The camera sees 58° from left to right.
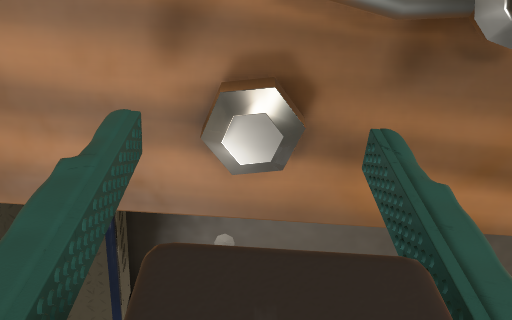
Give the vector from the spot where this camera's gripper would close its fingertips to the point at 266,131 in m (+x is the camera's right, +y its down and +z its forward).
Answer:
(0.004, -0.004, 0.008)

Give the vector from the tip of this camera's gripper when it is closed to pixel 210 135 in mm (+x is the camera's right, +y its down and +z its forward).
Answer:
(-17, -2, 13)

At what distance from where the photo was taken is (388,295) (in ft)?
0.15

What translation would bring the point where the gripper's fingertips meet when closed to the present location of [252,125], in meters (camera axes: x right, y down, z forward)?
(-0.001, -0.006, 0.007)

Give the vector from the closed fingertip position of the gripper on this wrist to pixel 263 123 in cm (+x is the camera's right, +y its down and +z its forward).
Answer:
(0.3, -0.7, 0.6)

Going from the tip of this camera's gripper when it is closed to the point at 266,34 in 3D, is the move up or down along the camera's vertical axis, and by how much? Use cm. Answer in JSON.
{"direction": "up", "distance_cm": 4.1}

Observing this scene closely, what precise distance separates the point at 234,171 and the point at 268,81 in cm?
3.9

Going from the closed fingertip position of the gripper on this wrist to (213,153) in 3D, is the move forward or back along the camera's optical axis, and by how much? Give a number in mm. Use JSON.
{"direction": "forward", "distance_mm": 19}

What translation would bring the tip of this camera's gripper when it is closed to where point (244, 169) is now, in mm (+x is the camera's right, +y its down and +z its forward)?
(-4, 11, 19)

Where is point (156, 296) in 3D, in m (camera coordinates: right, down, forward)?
(-0.009, 0.013, 0.043)

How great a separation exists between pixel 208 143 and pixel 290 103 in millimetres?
36

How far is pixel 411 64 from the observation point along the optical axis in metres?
0.18

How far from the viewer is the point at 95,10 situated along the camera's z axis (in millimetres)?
173

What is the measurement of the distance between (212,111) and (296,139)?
0.04 meters

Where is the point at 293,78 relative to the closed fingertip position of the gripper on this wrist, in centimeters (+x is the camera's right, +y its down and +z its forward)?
(1.5, -2.5, 1.7)

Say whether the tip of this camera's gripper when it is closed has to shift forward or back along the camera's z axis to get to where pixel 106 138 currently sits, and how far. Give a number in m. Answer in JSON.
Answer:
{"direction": "back", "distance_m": 0.028}

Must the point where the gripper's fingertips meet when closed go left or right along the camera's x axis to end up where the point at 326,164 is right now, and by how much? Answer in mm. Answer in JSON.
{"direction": "right", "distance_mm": 31}

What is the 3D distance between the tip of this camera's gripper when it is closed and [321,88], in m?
0.04

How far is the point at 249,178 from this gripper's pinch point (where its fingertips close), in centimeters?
4.1

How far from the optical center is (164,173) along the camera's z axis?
8.10 inches
